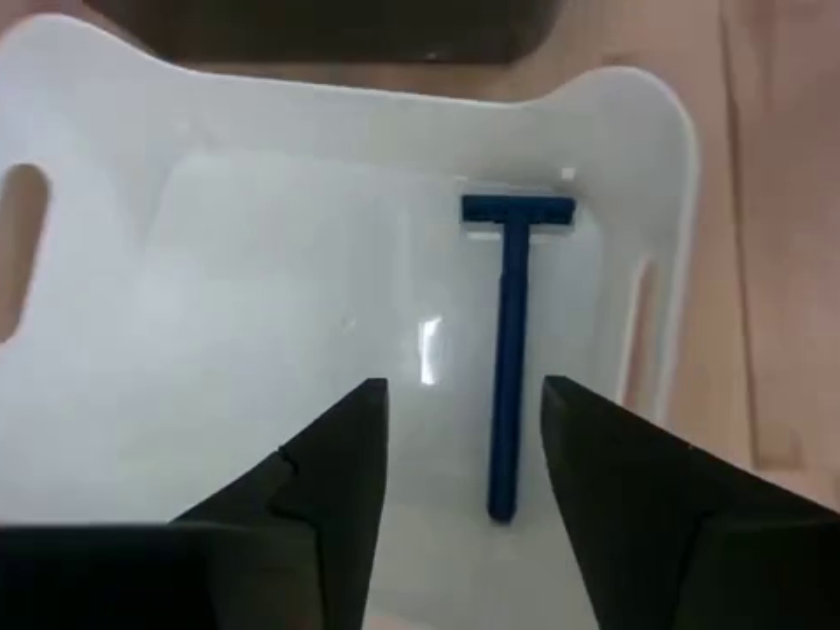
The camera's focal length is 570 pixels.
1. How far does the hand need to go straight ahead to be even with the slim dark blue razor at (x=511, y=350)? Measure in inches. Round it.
3 inches
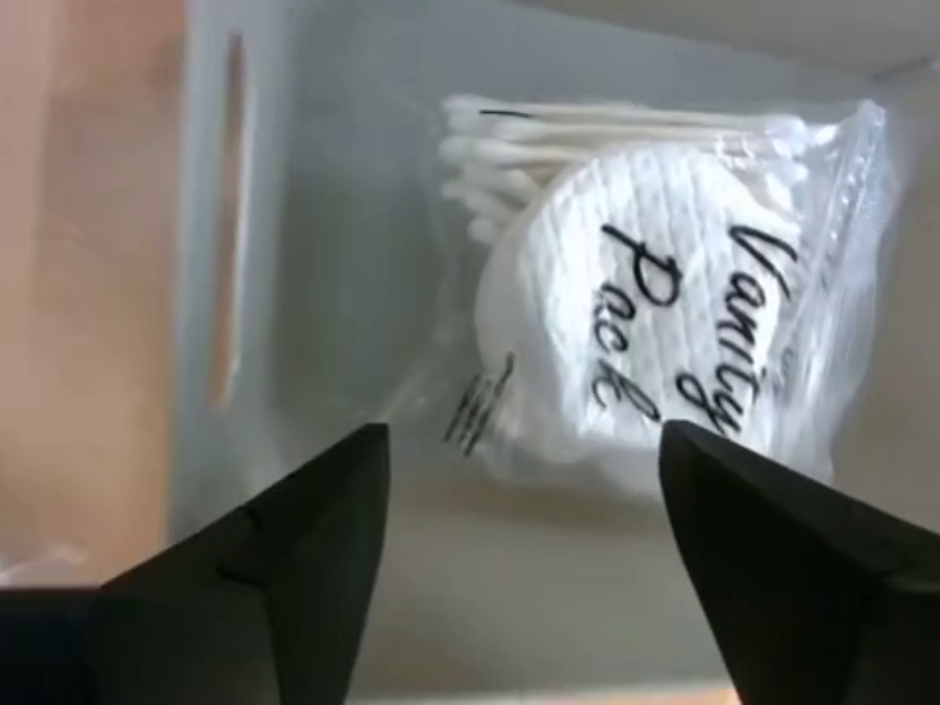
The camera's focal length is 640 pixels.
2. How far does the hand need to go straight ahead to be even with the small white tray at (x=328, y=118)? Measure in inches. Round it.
3 inches
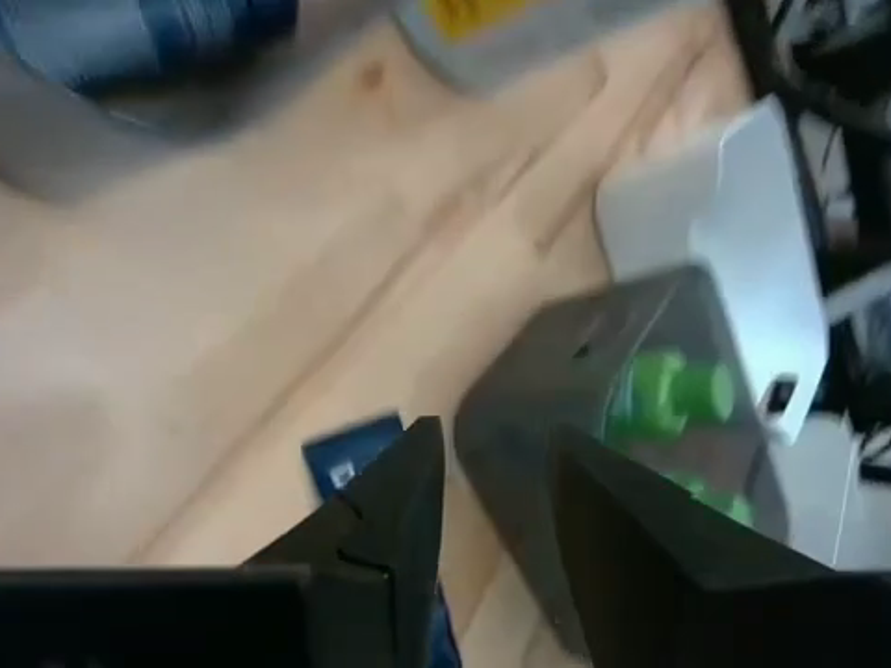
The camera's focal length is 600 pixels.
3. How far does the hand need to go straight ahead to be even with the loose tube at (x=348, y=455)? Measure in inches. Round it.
4 inches
